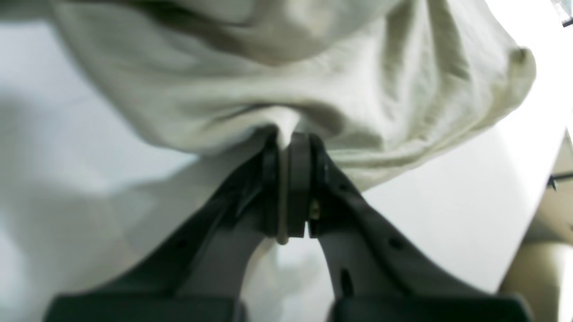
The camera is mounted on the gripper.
Prompt: How far does the surface at (146, 163) lie from the point of view of this shot, in mm? Digits only.
Response: 108

Prompt: Distance of the surface at (79, 197) from the lens, in mm? Digits only.
Response: 97

Prompt: I want to know how far the surface at (162, 191) is from the camera. [mm] Digits only.
Response: 110

Prompt: From the camera, how far is the surface at (97, 223), in mm? Digits only.
Response: 99

Prompt: Give the 3D distance separating the surface at (79, 197) and the surface at (105, 257). [mm] Digits only.
Response: 27

Prompt: Where along the depth axis is the surface at (152, 154), counting from the camera, in mm? Digits only.
Response: 109

Prompt: distance camera the surface at (138, 234)
[mm] Digits only.
Response: 104

Prompt: Please give distance of the surface at (162, 191) from the surface at (138, 234). [mm] Digits only.
Response: 20

